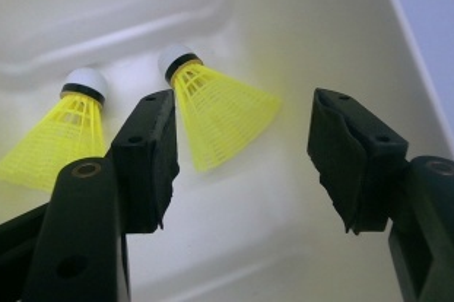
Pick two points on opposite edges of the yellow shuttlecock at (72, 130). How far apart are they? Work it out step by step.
Real span ≈ 7.2 cm
Edges: (28, 185), (107, 88)
Span in the image = √((107 − 28)² + (185 − 88)²) = 125 px
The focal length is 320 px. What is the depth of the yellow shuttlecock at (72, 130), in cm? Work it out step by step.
Depth = focal length × real span / span in the image = 320 × 7.2 / 125 = 18.4 cm
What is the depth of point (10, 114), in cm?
21.2
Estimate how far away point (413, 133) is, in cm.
24.3
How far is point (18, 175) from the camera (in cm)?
16.6
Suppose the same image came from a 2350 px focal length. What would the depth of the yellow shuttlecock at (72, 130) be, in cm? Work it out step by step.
Depth = focal length × real span / span in the image = 2350 × 7.2 / 125 = 135.4 cm
